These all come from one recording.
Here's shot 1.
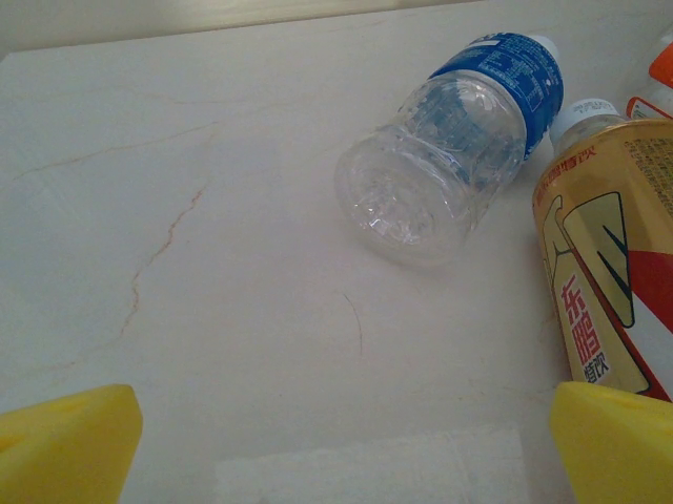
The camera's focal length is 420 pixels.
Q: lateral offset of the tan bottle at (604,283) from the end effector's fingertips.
8.0 cm to the right
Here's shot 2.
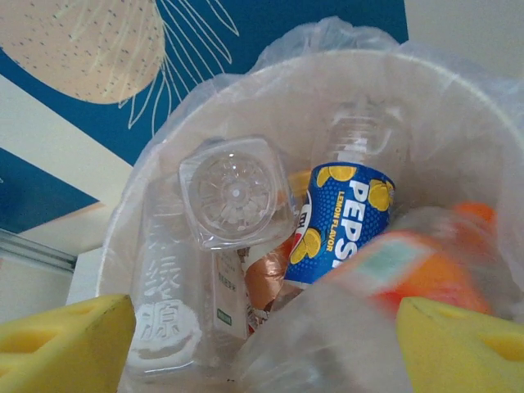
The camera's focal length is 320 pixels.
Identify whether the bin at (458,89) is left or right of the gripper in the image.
Right
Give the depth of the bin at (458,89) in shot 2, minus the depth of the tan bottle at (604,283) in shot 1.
5.2 cm
